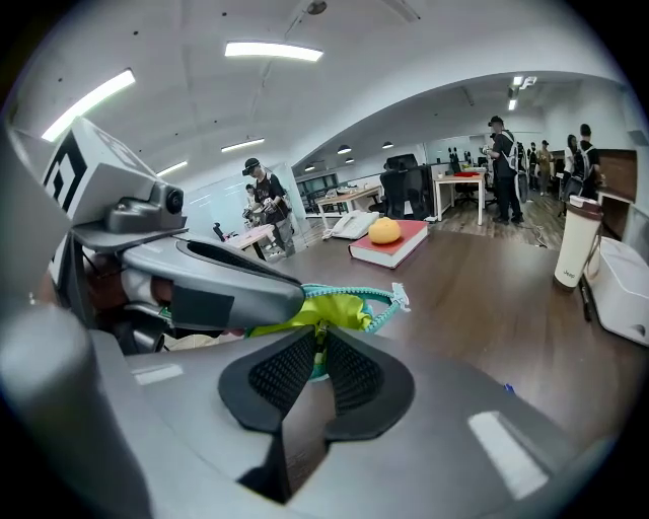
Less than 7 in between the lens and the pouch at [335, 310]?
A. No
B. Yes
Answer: B. Yes
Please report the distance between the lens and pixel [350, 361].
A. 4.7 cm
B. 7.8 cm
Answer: B. 7.8 cm
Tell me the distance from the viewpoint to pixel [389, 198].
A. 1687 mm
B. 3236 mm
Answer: A. 1687 mm
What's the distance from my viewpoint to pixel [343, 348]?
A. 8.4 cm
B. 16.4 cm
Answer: A. 8.4 cm
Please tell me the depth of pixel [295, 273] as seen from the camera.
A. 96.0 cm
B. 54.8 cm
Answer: B. 54.8 cm
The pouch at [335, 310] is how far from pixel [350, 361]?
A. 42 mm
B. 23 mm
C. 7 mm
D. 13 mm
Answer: A. 42 mm
